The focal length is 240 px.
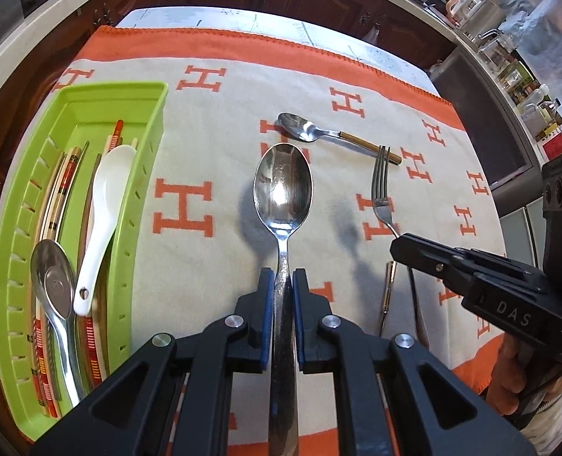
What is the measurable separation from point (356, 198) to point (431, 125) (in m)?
0.244

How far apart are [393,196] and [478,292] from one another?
0.524 ft

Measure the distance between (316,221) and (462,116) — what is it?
85.5 centimetres

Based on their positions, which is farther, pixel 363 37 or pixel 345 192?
pixel 363 37

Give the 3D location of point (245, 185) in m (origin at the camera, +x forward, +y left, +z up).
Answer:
(0.186, 0.029, 0.034)

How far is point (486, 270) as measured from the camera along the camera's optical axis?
3.68 inches

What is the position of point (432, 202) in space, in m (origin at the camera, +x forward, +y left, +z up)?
(0.246, -0.183, 0.028)

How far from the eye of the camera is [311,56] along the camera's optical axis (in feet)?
0.888

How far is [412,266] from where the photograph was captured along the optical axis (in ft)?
0.459

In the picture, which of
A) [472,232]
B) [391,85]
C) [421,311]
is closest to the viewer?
[421,311]

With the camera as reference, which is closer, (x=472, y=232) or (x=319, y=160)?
(x=319, y=160)

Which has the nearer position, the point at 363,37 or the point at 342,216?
the point at 342,216

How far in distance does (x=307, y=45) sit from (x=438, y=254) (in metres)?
0.349

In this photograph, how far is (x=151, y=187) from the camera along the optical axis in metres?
0.164

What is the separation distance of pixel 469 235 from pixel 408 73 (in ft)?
1.165

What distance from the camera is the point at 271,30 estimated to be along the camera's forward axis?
0.931 feet

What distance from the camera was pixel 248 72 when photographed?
22.8cm

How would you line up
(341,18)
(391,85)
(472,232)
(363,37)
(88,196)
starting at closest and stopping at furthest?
(88,196) → (472,232) → (391,85) → (341,18) → (363,37)

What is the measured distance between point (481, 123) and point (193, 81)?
2.853 ft

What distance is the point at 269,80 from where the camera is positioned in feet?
0.760

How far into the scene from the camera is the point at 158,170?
0.170 metres

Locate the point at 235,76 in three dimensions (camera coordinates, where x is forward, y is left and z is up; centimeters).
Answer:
(22.1, 5.2, 16.6)

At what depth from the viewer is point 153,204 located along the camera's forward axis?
162mm
